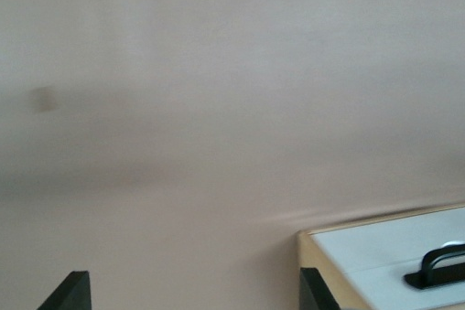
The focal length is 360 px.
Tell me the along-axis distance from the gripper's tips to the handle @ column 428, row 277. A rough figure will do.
Roughly 8 inches

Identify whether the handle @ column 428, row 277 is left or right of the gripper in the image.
Right

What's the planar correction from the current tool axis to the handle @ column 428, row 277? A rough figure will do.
Right by 9 inches, down by 4 inches

